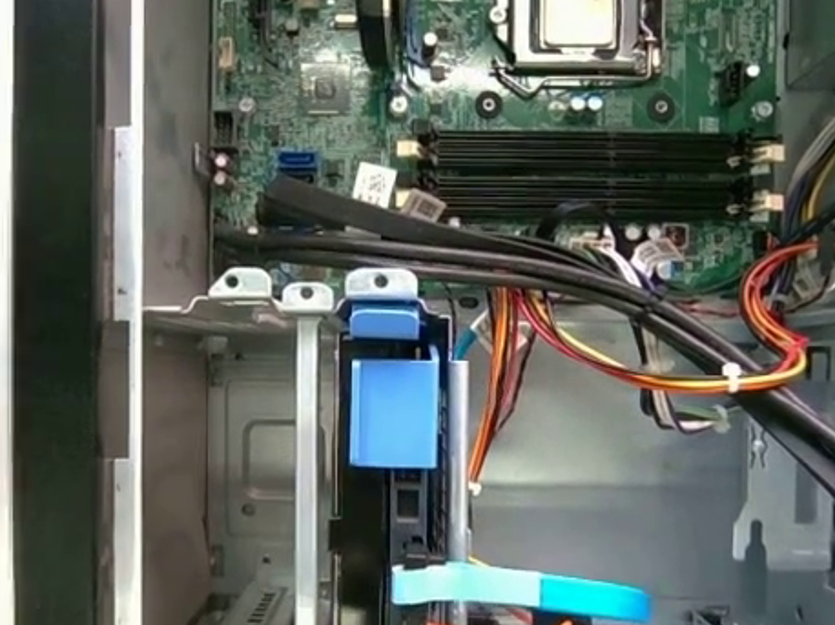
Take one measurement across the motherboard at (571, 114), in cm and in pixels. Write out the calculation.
Physical span: about 24.3 cm
Opposite edges: (214, 114), (775, 114)
Apparent span = 775 - 214 = 561 px
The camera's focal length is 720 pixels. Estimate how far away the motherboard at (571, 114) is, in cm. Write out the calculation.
Depth = focal length * physical span / apparent span = 720 * 24.3 / 561 = 31.2 cm
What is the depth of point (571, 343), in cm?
25.0
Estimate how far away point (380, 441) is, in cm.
17.4
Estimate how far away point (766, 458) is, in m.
0.271
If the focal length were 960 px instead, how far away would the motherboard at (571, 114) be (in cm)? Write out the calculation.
Depth = focal length * physical span / apparent span = 960 * 24.3 / 561 = 41.6 cm
